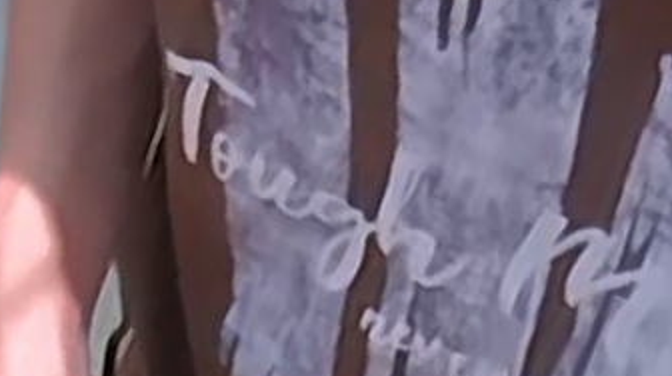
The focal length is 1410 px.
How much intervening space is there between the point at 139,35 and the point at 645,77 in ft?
0.760

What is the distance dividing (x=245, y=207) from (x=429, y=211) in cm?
7.1

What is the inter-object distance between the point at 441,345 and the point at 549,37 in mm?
126

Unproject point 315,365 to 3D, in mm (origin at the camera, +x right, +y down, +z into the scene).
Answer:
(-7, 54, 437)

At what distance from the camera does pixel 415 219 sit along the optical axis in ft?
1.209

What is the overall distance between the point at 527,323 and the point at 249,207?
9.0 centimetres

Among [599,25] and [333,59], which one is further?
[333,59]

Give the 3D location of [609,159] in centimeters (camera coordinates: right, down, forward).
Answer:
(5.9, -0.6, 31.2)

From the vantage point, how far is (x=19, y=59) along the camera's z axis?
480 mm

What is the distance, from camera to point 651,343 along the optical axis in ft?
1.100

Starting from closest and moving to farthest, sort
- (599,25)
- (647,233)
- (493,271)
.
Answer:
(599,25) < (647,233) < (493,271)

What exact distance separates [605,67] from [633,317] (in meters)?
0.069

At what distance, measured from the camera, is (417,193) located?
1.184 ft

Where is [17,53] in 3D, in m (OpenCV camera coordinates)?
(-0.111, -0.047, 0.483)

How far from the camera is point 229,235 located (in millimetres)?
428

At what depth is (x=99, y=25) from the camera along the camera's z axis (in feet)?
1.570

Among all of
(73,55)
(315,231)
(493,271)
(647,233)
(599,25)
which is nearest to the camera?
(599,25)

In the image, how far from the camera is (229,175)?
407 mm

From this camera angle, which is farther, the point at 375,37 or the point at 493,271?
the point at 493,271

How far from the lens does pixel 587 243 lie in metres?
0.337

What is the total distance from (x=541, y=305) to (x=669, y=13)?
10.7cm

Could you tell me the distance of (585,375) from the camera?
0.358 metres

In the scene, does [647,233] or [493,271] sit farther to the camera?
[493,271]
